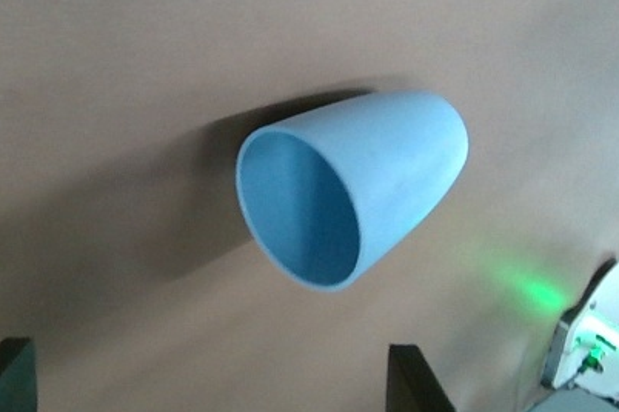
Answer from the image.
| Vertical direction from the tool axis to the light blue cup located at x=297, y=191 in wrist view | up |
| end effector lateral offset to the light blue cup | right by 0.034 meters |
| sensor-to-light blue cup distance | 0.299 meters |
